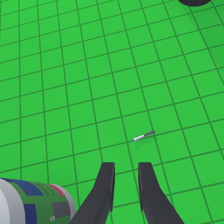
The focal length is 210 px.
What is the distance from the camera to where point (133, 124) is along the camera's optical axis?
234 millimetres

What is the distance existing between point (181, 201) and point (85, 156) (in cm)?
10.6

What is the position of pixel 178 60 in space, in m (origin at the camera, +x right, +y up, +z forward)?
(0.080, 0.061, 0.252)

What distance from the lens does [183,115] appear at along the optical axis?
226 mm

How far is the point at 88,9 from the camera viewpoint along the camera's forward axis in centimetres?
31.1

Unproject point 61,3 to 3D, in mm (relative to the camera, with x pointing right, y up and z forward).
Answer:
(-75, 163, 325)

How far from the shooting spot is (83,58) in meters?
0.280

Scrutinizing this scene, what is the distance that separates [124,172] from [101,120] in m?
0.063

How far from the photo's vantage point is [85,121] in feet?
0.807

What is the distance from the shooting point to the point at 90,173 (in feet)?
0.731

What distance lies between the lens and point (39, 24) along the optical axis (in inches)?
12.50

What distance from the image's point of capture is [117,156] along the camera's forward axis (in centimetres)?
22.4

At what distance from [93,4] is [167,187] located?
0.267m

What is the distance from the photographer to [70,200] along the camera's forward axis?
0.210 m

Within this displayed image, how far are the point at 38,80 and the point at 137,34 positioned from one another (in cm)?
14.1

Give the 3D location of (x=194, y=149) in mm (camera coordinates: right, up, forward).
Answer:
(84, -38, 211)

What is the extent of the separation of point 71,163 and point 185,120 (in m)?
0.131
